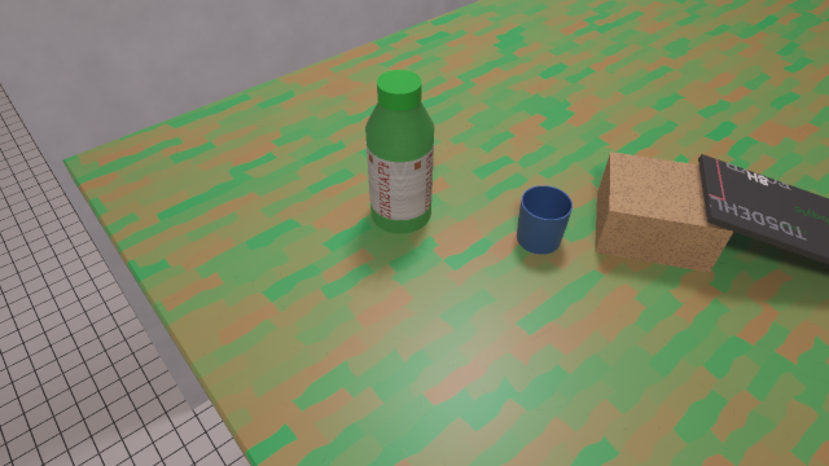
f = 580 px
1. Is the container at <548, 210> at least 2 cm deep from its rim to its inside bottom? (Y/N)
Y.
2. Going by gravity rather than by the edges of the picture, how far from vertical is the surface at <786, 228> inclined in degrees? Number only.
77
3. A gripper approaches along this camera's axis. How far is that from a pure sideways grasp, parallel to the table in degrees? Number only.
46
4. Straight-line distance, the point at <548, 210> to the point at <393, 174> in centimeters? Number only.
13
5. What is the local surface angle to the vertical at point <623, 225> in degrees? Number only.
0
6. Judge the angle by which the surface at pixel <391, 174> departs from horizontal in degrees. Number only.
90
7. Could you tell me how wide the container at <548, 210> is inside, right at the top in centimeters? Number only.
4
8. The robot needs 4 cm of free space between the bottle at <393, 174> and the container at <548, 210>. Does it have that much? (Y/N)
Y.
